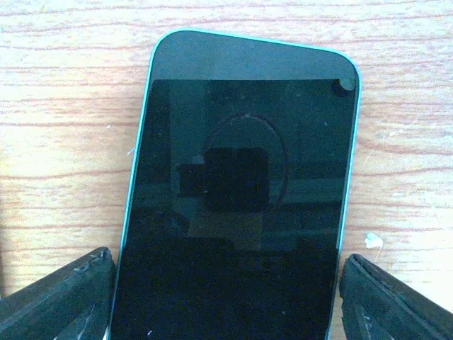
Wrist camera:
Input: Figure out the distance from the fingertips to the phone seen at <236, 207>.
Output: My estimate: 0.020 meters.
